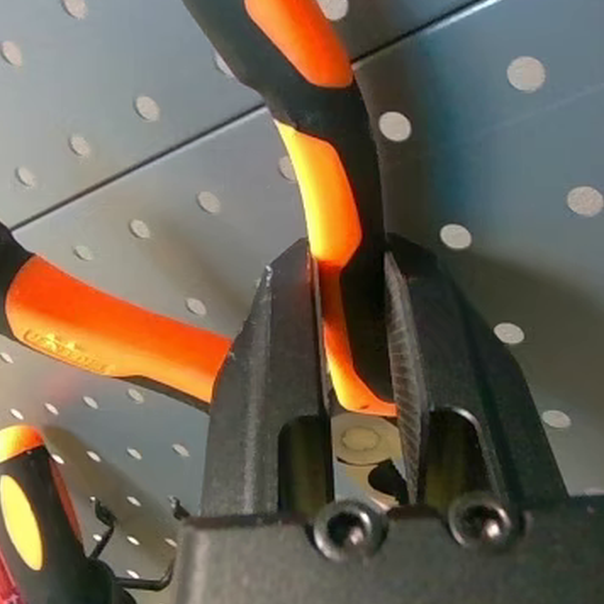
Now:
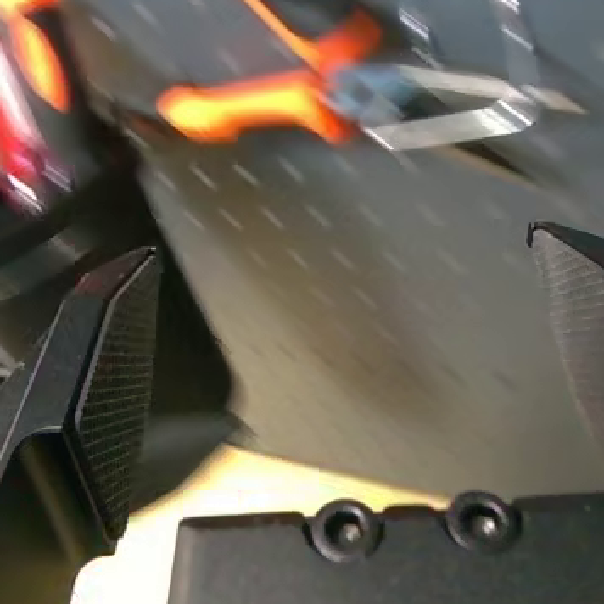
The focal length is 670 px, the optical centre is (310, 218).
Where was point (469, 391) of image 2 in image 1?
out of view
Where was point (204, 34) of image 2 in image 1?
[190, 472]
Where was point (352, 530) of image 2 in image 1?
on the gripper
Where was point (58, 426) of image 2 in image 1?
on the gripper
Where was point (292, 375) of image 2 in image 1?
out of view
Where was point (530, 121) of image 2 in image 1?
hidden
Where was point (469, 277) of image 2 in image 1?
out of view
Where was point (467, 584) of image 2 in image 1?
on the gripper
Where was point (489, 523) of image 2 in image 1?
on the gripper
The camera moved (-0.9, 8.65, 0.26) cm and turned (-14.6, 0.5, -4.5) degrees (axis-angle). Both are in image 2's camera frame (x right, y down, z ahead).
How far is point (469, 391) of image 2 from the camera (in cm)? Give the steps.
Same point in image 1: out of view, so can't triangulate
Depth by eye ≈ 32.4 cm
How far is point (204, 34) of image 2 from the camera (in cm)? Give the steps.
Same point in image 1: (190, 472)
Lens distortion: small
With the camera's turn undone = (190, 472) rotated by (14.6, -0.5, 4.5) degrees = (179, 281)
Disparity in y = 281 - 34 = 247 px
Pixels from centre = 281 - 218 = 63 px
Depth = (focal length * move down - pixels from centre * move ahead) / disparity = (670 * 8.65 - 63 * 0.26) / 247 = (5795.5 - 16.38) / 247 = 5779.12 / 247 = 23.4 cm
